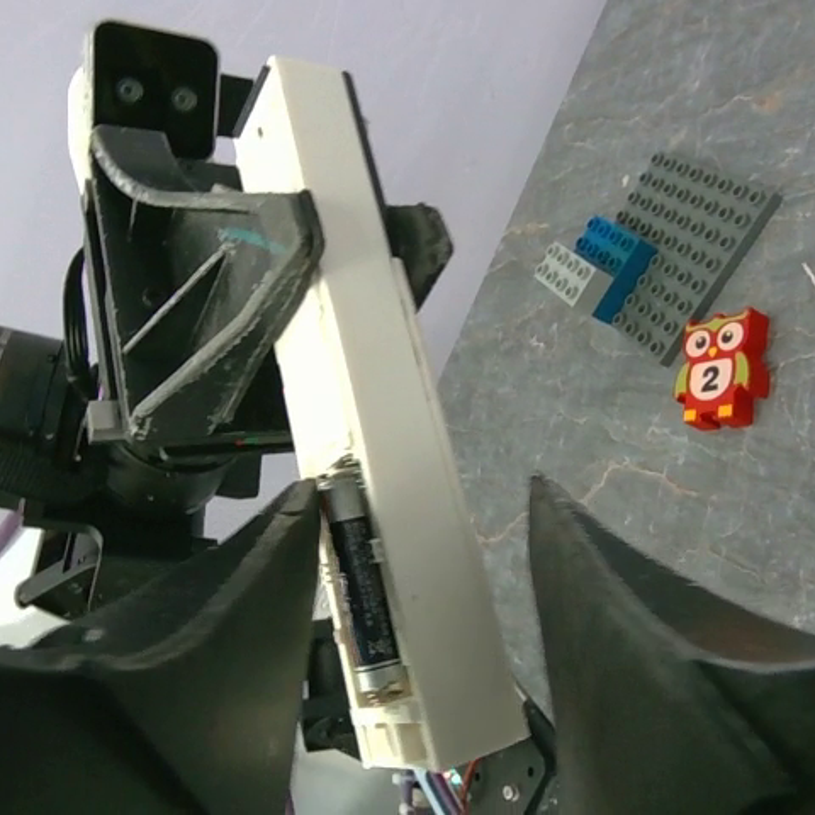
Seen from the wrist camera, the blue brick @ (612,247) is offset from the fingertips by 135 mm right.
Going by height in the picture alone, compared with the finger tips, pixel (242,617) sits lower.
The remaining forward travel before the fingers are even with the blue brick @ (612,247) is 351 mm.
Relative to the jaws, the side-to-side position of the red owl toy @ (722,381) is 175 mm right.
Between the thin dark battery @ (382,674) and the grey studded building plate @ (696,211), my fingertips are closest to the thin dark battery.
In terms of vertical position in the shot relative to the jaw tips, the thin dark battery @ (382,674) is further down.
